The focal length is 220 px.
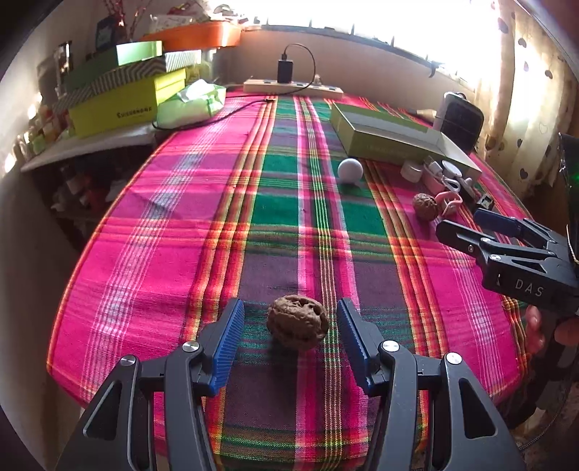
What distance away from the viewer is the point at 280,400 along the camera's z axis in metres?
0.094

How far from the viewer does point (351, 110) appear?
0.325 metres

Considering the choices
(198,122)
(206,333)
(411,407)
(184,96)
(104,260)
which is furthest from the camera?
(198,122)

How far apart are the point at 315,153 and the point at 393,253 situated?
15.7 centimetres

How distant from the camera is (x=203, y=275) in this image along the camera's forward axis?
0.449ft

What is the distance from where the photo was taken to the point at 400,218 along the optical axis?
191mm

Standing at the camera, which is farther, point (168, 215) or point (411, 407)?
point (168, 215)

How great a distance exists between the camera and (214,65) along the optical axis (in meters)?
0.443

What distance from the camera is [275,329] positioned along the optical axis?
10.4cm

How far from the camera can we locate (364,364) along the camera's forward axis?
69 mm

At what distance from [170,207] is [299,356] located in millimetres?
157

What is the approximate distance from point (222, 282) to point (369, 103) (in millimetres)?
646

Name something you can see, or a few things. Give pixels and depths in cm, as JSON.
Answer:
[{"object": "walnut", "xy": [297, 322], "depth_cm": 9.8}]

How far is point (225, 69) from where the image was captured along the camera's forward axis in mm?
522

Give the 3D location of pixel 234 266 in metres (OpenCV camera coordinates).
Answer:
(-0.036, 0.013, 0.144)

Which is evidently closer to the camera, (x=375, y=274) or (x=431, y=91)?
(x=375, y=274)

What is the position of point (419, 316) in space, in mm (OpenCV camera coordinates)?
(89, 48, 129)

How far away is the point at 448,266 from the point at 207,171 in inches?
9.80
